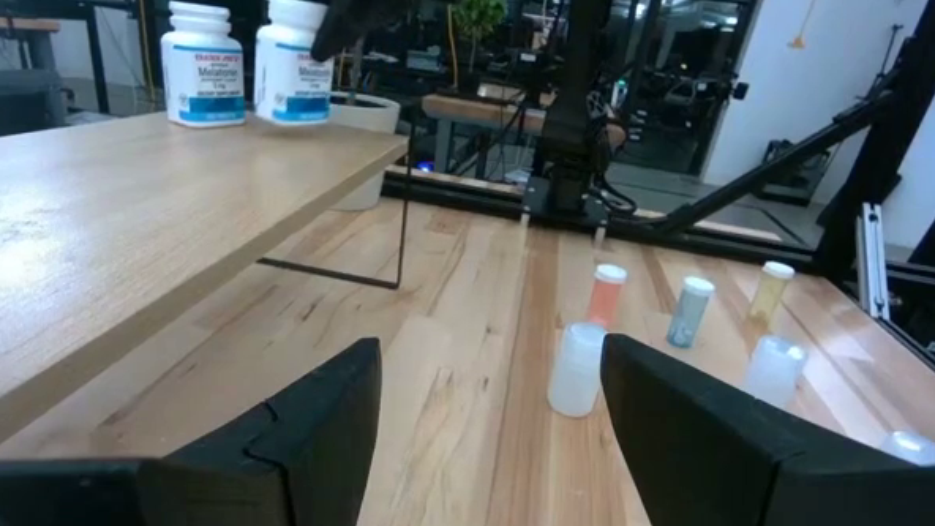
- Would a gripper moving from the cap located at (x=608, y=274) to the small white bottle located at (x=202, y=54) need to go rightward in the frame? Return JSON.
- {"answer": "no"}
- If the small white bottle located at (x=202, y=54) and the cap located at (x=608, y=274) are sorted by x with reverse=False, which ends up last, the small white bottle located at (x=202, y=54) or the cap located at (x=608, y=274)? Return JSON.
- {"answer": "the cap"}
